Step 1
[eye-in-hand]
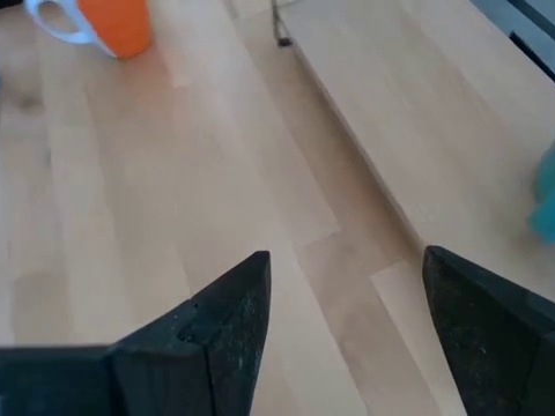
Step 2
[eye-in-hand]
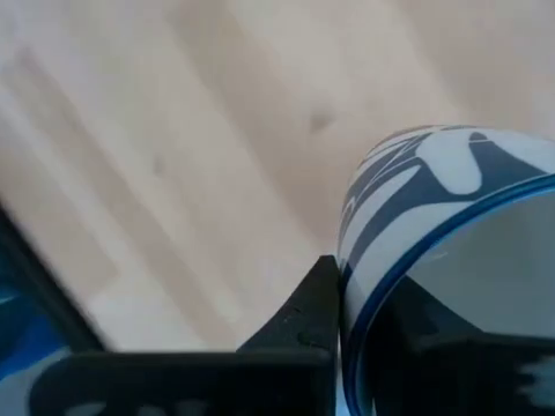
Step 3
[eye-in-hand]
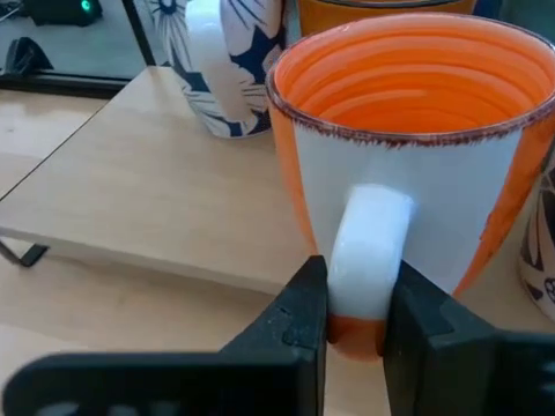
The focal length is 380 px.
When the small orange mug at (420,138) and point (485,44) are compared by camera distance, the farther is point (485,44).
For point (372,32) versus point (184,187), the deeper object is point (184,187).
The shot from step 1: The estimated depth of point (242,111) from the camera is 0.41 meters.
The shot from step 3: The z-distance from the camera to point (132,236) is 0.22 meters.
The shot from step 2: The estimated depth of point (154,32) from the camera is 0.28 meters.
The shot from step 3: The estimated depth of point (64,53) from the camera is 2.69 meters.
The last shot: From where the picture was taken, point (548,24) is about 0.15 meters away.
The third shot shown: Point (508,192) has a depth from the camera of 0.10 meters.
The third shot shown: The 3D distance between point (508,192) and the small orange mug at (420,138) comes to 0.04 meters.
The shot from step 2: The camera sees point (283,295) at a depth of 0.29 meters.
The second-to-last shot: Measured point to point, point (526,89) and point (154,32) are 0.27 meters apart.
